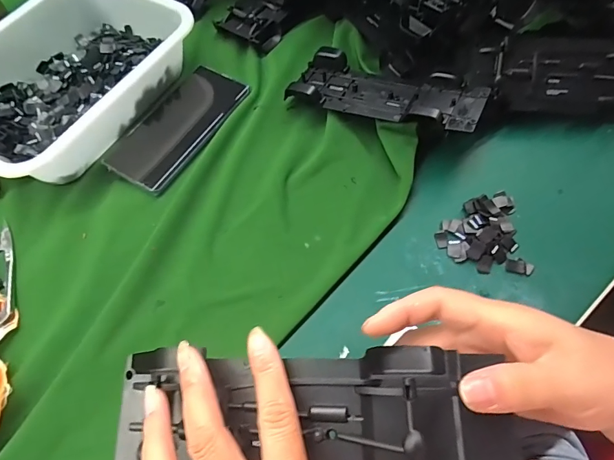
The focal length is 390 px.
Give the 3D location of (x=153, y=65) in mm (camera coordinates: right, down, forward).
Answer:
(-153, -163, 389)

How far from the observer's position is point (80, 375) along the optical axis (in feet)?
0.971

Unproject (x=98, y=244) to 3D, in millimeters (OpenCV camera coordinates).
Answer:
(-189, 13, 355)

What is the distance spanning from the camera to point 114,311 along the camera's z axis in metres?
0.320

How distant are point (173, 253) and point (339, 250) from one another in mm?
145

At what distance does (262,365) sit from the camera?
18.5 cm

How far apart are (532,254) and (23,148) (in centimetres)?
49.4

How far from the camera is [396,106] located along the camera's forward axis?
379 millimetres

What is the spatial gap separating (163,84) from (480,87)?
32.1 centimetres

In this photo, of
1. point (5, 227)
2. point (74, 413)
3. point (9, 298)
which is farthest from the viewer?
point (5, 227)

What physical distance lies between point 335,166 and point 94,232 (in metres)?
0.234

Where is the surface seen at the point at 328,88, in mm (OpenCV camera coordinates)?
(22, -150, 414)

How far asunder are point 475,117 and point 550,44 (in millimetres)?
118

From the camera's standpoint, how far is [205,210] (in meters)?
0.363

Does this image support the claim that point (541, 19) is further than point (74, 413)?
Yes

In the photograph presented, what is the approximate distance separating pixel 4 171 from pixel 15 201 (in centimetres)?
6.1

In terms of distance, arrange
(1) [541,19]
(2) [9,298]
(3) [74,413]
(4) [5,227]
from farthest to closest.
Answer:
1. (1) [541,19]
2. (4) [5,227]
3. (2) [9,298]
4. (3) [74,413]

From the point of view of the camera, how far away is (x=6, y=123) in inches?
15.76

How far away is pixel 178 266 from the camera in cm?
33.8

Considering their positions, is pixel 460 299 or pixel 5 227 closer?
pixel 460 299

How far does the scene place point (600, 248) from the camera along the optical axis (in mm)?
340

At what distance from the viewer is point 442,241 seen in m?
0.347

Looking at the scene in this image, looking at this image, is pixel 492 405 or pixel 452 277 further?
pixel 452 277
